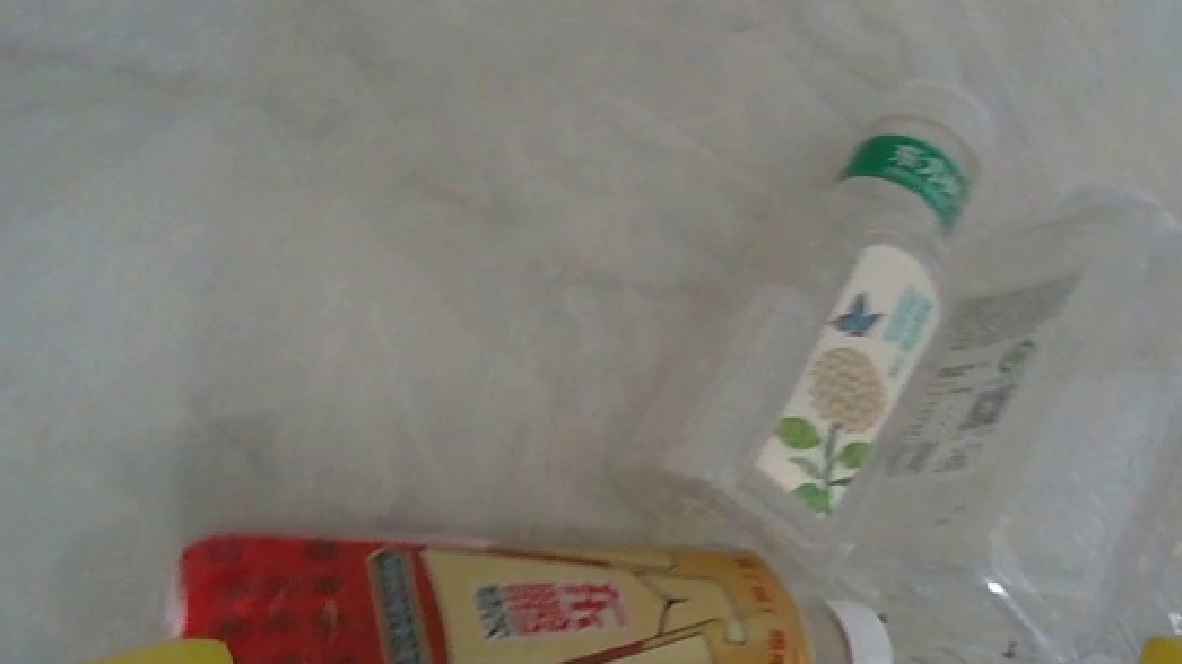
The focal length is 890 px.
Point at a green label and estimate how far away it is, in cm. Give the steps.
Position in the image: (893, 156)
Endpoints: (860, 146), (966, 202)
Size in the image = √((966 − 860)² + (202 − 146)²) = 120 px
Actual size ≈ 3.7 cm
Distance from the camera = focal length × actual size / size in the image = 890 × 3.7 / 120 = 27.4 cm
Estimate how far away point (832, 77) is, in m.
0.317
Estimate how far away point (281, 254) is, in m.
0.227
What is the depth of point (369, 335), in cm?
23.4
